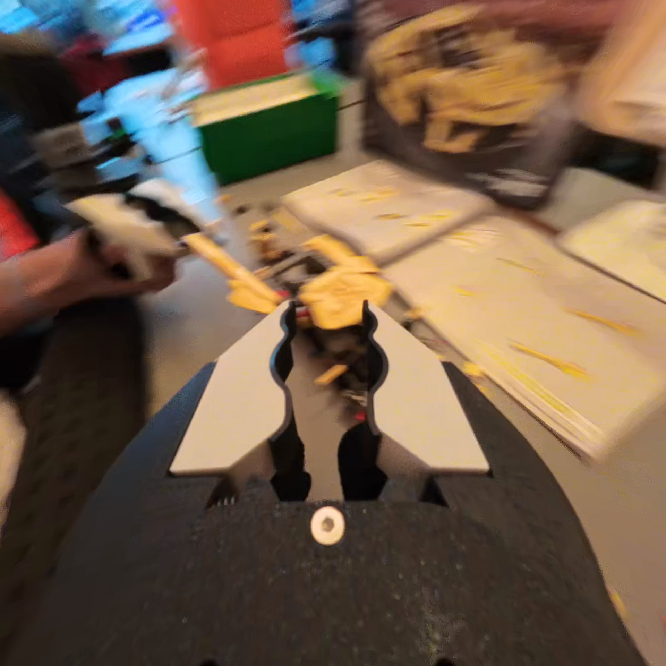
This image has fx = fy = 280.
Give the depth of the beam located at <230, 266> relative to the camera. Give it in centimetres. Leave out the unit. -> 19.1
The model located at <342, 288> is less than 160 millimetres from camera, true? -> No
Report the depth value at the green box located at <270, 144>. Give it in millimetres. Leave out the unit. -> 522
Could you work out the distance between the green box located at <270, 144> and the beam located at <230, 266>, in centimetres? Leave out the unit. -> 45.4
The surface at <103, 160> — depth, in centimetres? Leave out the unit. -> 28.2
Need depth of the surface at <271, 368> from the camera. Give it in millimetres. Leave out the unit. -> 91
